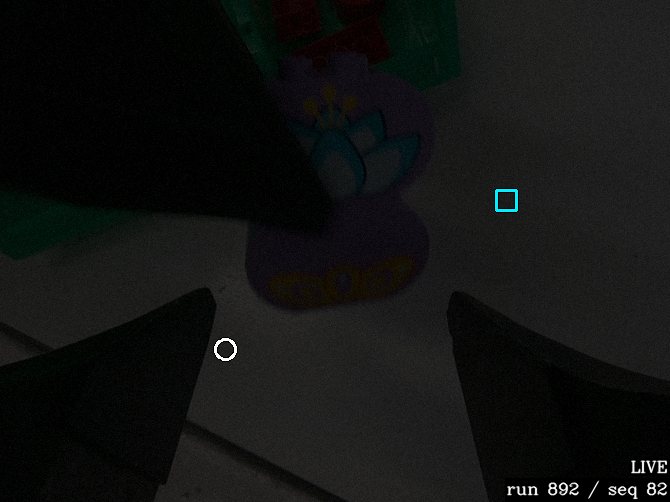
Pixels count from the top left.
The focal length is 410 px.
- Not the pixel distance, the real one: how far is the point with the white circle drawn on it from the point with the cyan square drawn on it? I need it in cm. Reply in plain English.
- Close to 23.9 centimetres.
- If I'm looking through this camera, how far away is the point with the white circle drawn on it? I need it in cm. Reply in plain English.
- It's roughly 32.3 centimetres from the lens.
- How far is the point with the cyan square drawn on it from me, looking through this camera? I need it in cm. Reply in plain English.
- Roughly 28.8 centimetres from the viewpoint.
